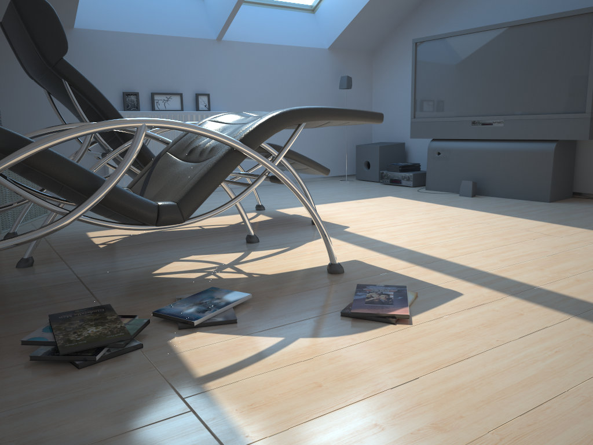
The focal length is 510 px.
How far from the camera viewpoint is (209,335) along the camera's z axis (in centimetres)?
160

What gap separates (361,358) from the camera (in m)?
1.42

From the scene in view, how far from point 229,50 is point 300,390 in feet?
15.0

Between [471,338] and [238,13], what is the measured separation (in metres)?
4.78

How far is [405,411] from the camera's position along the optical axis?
1.15 metres

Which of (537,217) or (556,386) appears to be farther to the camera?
(537,217)

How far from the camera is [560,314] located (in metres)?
1.71

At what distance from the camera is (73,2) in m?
4.13

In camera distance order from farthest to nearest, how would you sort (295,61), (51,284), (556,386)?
(295,61), (51,284), (556,386)

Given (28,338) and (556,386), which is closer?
(556,386)

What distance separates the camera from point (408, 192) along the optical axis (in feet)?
15.9

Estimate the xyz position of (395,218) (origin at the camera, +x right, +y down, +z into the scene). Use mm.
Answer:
(685, -30, 3543)

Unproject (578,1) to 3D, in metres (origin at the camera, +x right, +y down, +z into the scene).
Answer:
(2.29, -1.80, 4.18)

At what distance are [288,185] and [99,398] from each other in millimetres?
1090

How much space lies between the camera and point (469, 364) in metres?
1.37

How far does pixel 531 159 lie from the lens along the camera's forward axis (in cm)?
417

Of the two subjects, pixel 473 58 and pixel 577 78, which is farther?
pixel 473 58

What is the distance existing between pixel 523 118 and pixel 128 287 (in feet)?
11.5

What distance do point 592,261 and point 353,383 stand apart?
64.3 inches

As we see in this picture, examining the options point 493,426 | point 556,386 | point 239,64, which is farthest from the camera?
point 239,64

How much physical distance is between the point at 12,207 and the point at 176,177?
73 centimetres

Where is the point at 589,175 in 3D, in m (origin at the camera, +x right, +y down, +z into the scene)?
(2.43, -0.39, 4.27)

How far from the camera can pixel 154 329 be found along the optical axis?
1.65 meters
